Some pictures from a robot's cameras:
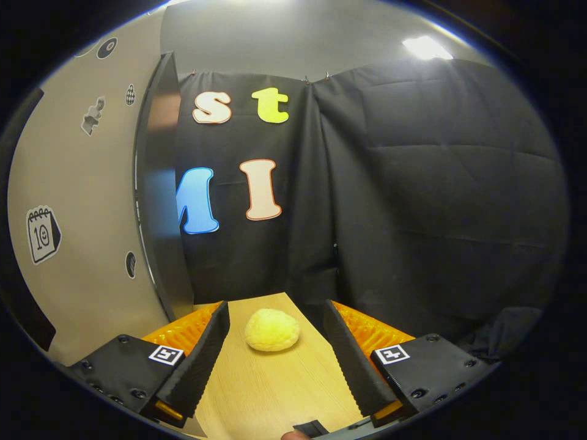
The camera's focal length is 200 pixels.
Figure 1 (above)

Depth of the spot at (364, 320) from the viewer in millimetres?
About 105 millimetres from the camera.
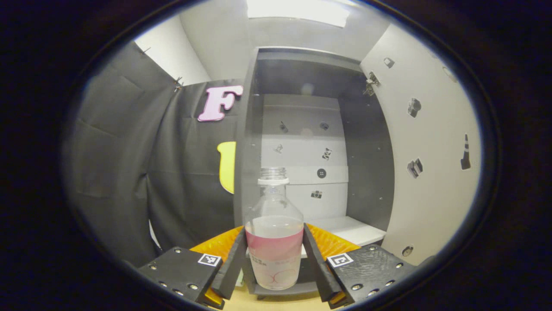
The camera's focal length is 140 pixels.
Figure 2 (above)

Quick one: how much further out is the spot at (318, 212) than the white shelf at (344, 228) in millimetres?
by 148 millimetres
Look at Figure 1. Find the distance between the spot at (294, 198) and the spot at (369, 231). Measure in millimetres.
It comes to 382 millimetres.
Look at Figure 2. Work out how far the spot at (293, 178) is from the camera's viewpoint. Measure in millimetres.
Maybe 531 millimetres.
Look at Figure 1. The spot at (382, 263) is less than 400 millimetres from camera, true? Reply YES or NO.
NO
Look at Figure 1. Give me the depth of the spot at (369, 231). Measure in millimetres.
I'd estimate 810 millimetres.
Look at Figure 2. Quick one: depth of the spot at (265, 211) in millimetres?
118 millimetres.
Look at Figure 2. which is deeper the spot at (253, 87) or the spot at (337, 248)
the spot at (253, 87)
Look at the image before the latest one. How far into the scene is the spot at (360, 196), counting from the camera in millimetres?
That's 827 millimetres.
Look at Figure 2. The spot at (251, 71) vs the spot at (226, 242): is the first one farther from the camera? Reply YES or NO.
YES
